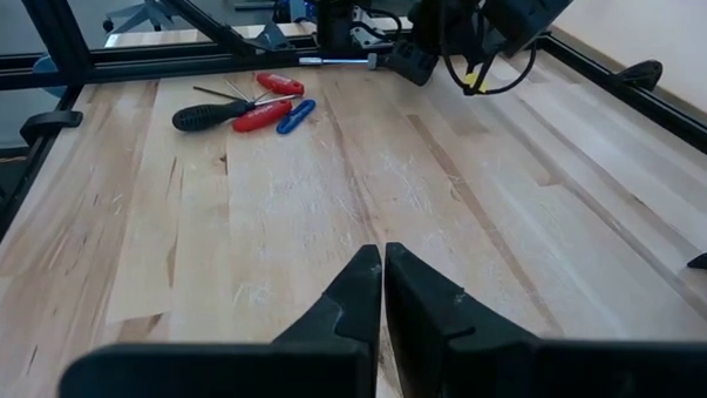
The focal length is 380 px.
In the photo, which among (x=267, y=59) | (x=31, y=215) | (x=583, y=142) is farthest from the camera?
(x=267, y=59)

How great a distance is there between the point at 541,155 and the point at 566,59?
28.9 cm

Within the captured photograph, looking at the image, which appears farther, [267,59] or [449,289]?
[267,59]

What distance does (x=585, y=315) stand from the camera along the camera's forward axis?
285 mm

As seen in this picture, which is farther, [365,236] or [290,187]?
[290,187]

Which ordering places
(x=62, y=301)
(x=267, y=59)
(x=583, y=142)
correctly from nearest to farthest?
(x=62, y=301) < (x=583, y=142) < (x=267, y=59)

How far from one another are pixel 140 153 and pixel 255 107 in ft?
0.45

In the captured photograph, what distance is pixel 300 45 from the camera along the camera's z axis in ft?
1.96

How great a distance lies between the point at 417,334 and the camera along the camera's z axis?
0.258 feet

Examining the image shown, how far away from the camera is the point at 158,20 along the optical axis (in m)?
2.24

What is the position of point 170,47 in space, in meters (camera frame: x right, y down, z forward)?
(-0.270, -0.224, 0.554)

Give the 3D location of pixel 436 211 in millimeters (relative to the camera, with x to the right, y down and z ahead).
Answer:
(77, 12, 357)

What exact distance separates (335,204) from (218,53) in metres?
0.34

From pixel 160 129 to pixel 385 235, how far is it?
0.29 m

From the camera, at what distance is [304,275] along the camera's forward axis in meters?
0.30

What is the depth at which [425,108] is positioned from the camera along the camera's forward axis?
49.3 cm

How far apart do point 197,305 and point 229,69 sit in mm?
380

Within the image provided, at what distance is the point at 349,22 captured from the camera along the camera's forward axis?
553mm

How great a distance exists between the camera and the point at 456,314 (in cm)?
6.7

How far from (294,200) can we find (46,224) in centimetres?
21.6

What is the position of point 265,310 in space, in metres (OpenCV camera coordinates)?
(-0.064, 0.081, 0.276)

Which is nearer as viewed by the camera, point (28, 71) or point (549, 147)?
point (549, 147)

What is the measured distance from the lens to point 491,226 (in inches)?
13.69
